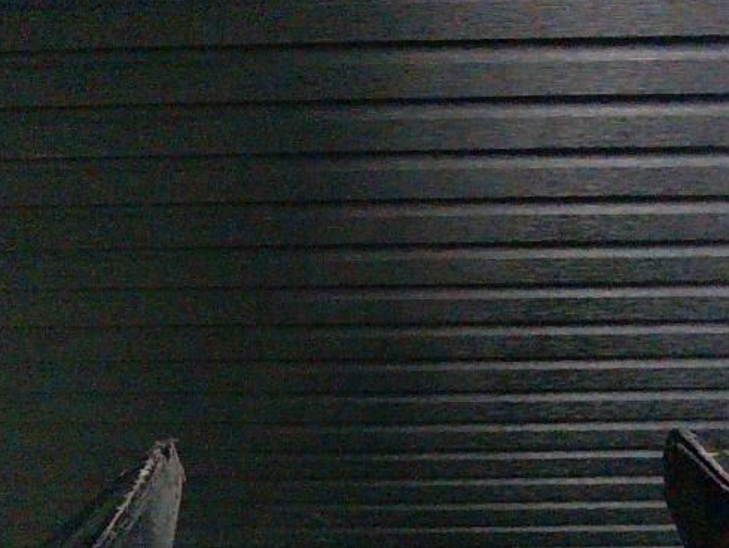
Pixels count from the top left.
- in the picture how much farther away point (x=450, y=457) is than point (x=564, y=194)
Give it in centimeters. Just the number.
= 7.7
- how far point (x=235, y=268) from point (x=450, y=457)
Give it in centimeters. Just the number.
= 17.5
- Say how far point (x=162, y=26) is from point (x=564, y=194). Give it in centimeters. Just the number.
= 19.1
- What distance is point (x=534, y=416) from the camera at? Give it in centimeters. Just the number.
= 34.4
